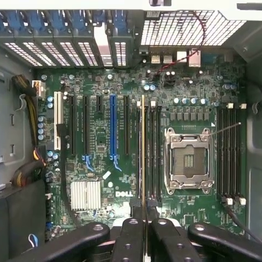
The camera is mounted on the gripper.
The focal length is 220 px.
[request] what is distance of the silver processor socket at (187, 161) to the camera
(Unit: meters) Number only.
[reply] 0.330
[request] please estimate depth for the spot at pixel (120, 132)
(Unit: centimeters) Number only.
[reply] 33.0
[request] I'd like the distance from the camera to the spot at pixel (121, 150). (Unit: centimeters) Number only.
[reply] 33.0
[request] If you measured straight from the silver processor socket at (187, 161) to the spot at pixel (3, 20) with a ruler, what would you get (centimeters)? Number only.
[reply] 28.9
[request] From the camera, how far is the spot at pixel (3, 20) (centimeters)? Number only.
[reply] 21.2
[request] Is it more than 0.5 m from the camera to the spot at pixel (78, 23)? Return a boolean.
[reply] false
